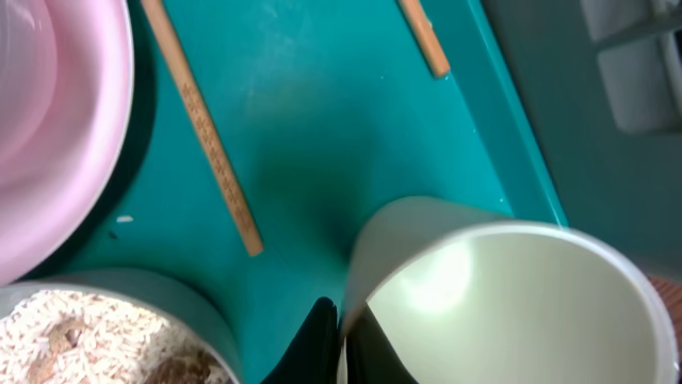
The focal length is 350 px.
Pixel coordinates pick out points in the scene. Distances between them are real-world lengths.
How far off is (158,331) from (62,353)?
3.7 centimetres

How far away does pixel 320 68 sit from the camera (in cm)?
14.6

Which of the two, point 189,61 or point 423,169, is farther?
point 423,169

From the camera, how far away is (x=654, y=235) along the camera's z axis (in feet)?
0.397

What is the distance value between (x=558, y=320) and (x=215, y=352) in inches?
4.68

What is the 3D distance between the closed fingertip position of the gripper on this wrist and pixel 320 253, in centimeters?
6.3

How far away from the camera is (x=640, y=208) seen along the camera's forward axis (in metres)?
0.121

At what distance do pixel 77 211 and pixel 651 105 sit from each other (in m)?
0.193

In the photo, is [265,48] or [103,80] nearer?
[103,80]

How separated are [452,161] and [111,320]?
0.158 m

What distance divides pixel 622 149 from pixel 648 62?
3.0 cm

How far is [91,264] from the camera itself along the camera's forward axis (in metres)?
0.143

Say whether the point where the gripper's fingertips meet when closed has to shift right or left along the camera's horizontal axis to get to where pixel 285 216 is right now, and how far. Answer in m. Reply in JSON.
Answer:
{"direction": "left", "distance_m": 0.024}

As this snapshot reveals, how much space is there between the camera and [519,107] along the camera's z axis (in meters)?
0.148

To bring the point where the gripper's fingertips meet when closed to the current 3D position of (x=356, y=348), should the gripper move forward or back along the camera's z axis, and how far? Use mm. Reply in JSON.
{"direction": "back", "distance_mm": 28}

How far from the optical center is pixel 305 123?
0.148m

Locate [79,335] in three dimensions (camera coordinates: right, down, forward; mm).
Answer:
(-103, 56, 134)

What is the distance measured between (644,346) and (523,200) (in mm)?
79

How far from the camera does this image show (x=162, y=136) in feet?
0.461

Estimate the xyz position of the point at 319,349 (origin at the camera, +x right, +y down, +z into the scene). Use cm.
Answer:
(-0.4, 3.0, 6.5)

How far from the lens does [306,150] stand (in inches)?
5.90

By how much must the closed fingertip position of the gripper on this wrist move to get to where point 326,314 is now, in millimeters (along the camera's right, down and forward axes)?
(-3, -5, -14)

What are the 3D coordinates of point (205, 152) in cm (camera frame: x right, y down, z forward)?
(-5.7, -1.7, 14.2)

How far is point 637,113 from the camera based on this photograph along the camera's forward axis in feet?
0.354
